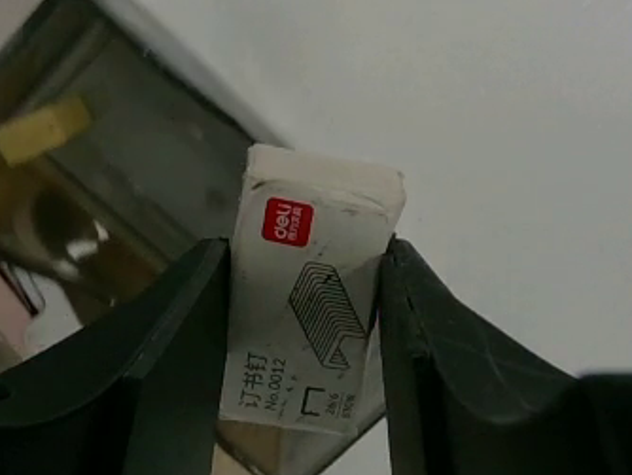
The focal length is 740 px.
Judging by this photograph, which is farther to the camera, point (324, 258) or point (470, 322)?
point (324, 258)

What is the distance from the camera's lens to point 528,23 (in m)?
0.26

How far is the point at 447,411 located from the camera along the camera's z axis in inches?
2.68

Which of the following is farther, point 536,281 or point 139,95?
point 536,281

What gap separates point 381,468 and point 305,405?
195 millimetres

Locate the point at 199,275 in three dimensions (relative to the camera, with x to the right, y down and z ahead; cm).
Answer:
(-1.9, 0.6, 12.2)

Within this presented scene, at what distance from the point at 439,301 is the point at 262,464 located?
16.6 centimetres

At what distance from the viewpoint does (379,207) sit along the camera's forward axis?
136 millimetres

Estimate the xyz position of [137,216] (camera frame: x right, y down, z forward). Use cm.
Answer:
(-6.9, -0.8, 29.0)

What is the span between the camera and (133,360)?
0.288 feet

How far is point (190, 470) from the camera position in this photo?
114 millimetres

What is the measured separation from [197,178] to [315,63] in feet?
0.21

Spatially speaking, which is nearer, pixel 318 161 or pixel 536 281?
pixel 318 161

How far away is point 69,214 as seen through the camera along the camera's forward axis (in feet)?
0.92

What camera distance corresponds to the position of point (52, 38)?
230mm

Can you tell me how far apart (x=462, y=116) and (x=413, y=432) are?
7.66 inches

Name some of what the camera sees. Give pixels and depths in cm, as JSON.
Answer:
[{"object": "small white staple box", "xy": [322, 205], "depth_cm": 13.5}]

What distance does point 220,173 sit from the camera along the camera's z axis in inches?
11.07
